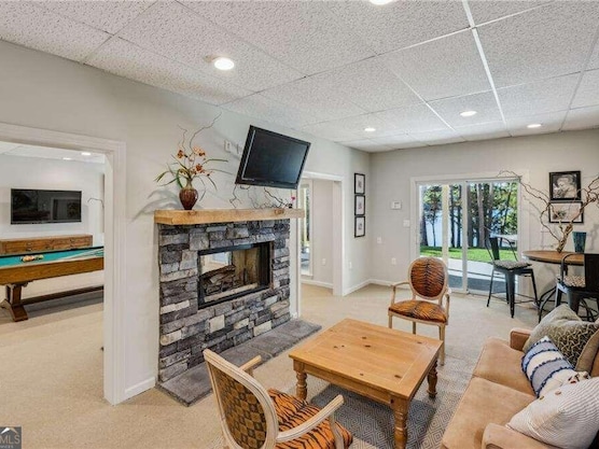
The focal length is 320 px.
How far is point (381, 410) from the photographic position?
236cm

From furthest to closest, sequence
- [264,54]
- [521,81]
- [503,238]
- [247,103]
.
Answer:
[503,238] → [247,103] → [521,81] → [264,54]

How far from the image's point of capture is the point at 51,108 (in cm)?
215

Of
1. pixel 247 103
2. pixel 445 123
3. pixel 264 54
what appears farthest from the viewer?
pixel 445 123

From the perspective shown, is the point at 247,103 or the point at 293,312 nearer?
the point at 247,103

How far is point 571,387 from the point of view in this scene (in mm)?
1374

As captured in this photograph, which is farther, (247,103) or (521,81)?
(247,103)

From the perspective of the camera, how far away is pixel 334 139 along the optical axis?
16.0 ft

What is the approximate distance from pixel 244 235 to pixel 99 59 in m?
1.97

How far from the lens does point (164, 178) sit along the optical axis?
111 inches

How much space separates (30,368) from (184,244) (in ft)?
6.10

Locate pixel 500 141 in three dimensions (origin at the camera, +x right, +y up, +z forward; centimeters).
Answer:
(303, 125, 486)

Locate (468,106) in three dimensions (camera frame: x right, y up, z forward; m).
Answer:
(1.70, 1.20, 3.25)

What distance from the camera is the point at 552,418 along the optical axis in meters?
1.24

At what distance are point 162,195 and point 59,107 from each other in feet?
3.08

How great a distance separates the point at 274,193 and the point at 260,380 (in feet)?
6.98

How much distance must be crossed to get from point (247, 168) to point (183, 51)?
1.23 metres

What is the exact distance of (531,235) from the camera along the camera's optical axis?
4.70m

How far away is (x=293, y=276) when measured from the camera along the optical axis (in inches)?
171

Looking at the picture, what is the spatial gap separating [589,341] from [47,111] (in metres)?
3.62

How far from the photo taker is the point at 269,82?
2656 millimetres

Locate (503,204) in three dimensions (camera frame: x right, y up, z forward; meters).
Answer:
(3.16, 0.32, 4.99)

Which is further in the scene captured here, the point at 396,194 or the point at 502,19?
the point at 396,194
